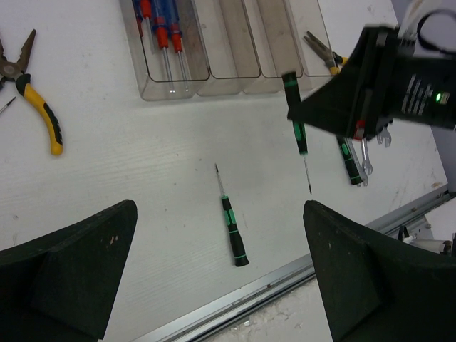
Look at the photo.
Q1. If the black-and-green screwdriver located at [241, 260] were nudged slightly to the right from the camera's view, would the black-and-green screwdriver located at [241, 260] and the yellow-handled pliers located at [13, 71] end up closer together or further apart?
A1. Further apart

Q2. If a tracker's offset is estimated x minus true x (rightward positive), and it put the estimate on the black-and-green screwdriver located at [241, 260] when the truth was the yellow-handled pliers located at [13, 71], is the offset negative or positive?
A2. Positive

